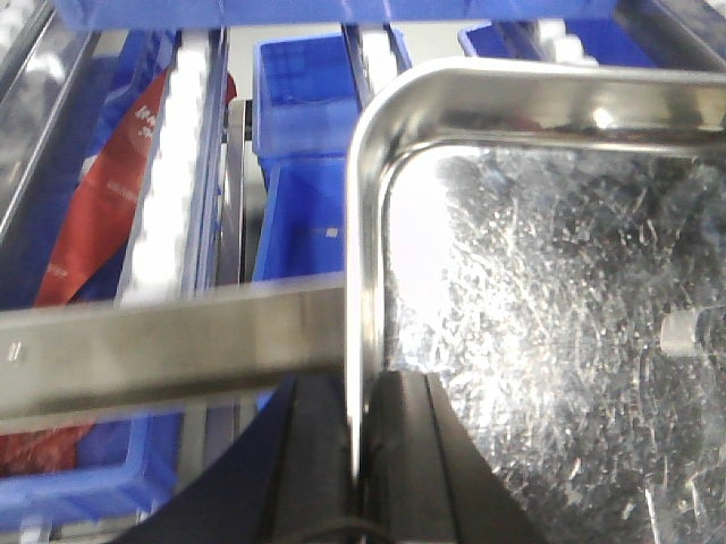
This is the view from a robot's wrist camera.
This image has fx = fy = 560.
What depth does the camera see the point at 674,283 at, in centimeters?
19.2 cm
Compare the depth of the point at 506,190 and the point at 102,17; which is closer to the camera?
The point at 506,190
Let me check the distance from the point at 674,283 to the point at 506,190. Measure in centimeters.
7.2 cm
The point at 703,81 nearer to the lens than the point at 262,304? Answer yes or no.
Yes
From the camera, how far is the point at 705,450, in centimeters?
18.2 cm
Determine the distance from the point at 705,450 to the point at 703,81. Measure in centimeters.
12.1 cm
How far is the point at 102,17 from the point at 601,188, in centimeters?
42.1 cm
